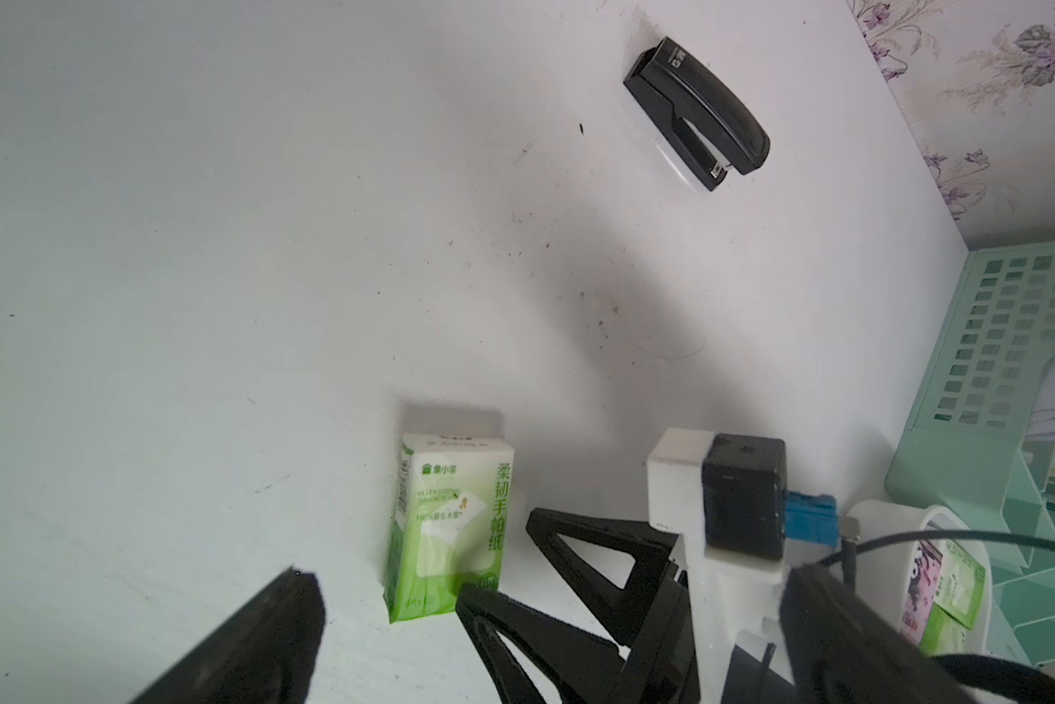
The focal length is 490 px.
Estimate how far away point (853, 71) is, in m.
0.480
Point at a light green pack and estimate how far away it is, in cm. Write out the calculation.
Location: (454, 472)
Edges: (392, 525), (504, 536)
Apparent size = sqrt((504 - 392)**2 + (536 - 525)**2) = 113 px
Actual size ~ 5.4 cm
Distance = focal length * actual size / apparent size = 490 * 5.4 / 113 = 23.4 cm
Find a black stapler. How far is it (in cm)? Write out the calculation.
Location: (683, 97)
Edges: (649, 50), (745, 174)
Apparent size = sqrt((745 - 649)**2 + (174 - 50)**2) = 157 px
Actual size ~ 10.1 cm
Distance = focal length * actual size / apparent size = 490 * 10.1 / 157 = 31.5 cm
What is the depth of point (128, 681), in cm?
19.5
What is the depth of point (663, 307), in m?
0.342
